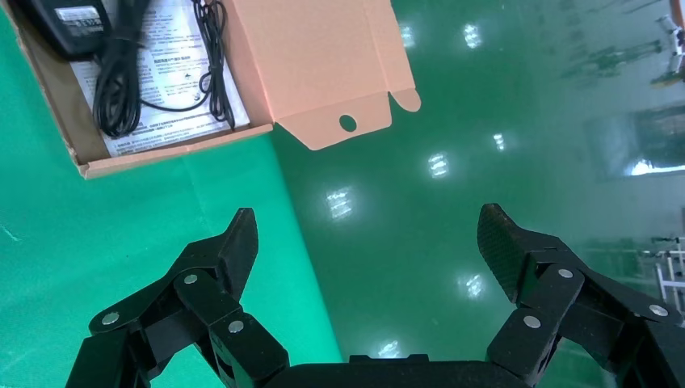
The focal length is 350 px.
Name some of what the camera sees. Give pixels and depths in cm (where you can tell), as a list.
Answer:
- cable (112, 80)
- leaflet (174, 60): 36.8 cm

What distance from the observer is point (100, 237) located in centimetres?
32.2

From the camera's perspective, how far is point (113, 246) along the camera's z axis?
0.327m

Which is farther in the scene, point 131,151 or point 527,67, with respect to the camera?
point 527,67

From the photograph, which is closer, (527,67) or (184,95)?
(184,95)

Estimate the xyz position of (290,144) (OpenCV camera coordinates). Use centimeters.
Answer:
(-7.0, -6.9, 45.5)

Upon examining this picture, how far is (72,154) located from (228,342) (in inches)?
12.31

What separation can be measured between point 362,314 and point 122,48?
423 millimetres

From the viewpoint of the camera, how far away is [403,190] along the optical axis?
57.8cm

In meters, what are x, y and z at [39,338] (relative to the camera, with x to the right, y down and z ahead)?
(-0.254, 0.116, 0.290)

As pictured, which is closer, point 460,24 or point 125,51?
point 125,51

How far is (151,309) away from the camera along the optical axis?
3.61 inches

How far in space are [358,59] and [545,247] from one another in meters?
0.364

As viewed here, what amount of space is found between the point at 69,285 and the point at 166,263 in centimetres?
7.9

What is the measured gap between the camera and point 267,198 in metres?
0.428

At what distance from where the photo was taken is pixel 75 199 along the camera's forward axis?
1.027ft

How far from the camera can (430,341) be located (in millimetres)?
584

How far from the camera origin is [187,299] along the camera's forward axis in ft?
0.301
